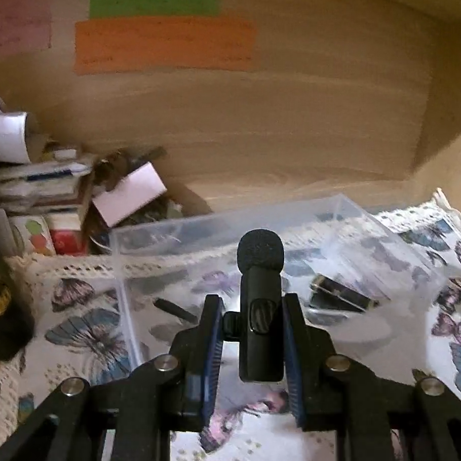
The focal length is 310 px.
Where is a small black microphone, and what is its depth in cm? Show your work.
Location: (259, 253)
Endpoints: (240, 305), (280, 305)
Size in pixels = 280 - 240 = 40 px
Actual size ≈ 1.5 cm
Distance = focal length · actual size / size in pixels = 310 · 1.5 / 40 = 11.6 cm
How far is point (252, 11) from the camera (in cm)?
29.8
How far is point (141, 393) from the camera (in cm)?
6.3
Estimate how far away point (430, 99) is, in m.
0.436
